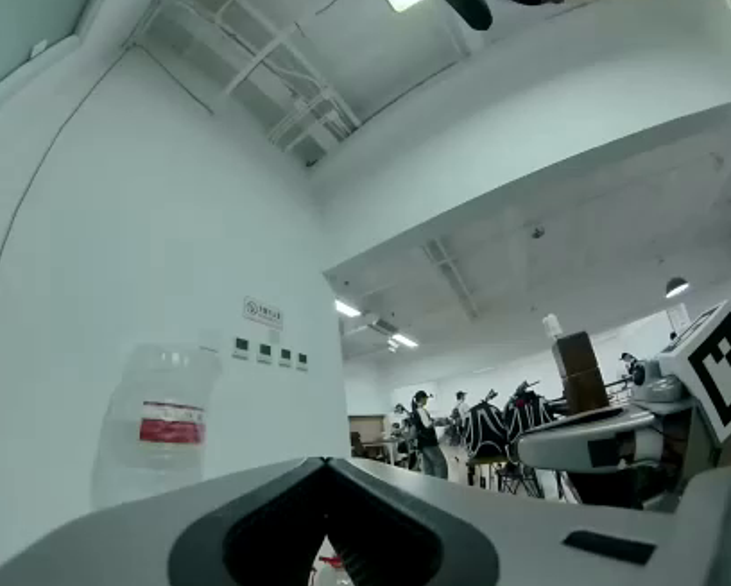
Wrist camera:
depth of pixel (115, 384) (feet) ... 2.0
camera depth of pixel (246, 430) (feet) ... 3.2
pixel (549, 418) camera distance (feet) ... 5.3
